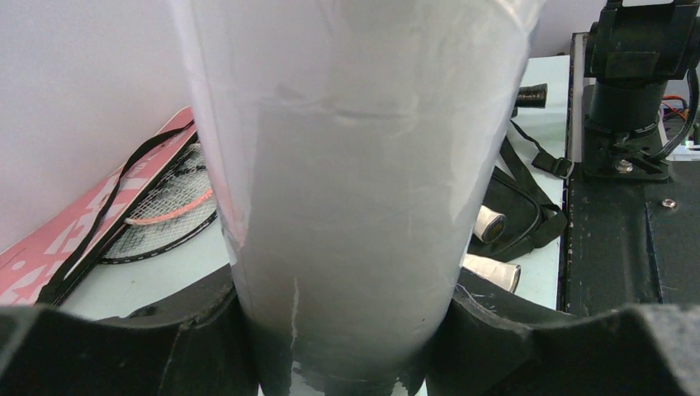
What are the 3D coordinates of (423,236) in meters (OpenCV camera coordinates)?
(0.013, 0.007, 0.065)

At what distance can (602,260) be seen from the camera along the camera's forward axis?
30.0 cm

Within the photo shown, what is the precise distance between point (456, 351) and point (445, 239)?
0.029 m

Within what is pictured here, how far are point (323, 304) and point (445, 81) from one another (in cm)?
4.8

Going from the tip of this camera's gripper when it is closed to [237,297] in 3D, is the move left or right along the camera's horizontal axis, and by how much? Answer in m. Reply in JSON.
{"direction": "left", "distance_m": 0.025}

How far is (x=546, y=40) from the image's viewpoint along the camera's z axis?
2.177ft

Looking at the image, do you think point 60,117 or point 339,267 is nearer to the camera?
point 339,267

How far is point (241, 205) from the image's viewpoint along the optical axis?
0.212ft

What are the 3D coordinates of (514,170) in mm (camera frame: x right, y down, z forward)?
(186, -33, 406)

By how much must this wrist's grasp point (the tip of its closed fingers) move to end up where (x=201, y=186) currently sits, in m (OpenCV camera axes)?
(-0.236, -0.038, 0.410)

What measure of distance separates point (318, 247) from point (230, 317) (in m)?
0.029

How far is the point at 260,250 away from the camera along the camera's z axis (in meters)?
0.069

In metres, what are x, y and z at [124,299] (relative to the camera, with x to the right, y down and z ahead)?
(-0.272, 0.120, 0.418)

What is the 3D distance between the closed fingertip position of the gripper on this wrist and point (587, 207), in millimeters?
305

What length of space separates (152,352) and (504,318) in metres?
0.058

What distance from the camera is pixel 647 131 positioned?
0.378m

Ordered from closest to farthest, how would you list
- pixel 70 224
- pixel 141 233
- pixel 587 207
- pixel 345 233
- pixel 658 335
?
pixel 658 335
pixel 345 233
pixel 587 207
pixel 141 233
pixel 70 224

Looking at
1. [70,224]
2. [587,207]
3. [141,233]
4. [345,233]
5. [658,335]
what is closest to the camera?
[658,335]

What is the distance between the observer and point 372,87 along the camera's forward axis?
0.049 m

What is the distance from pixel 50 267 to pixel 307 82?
23.65 inches

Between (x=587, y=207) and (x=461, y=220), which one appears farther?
(x=587, y=207)

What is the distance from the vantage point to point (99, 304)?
1.390 feet

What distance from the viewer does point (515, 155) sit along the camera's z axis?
0.426 meters

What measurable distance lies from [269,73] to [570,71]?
2.093 ft

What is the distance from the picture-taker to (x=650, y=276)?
0.913 ft

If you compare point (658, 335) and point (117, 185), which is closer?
point (658, 335)

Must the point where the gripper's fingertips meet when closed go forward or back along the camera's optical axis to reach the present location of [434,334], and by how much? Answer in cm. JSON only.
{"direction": "back", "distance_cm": 6.1}
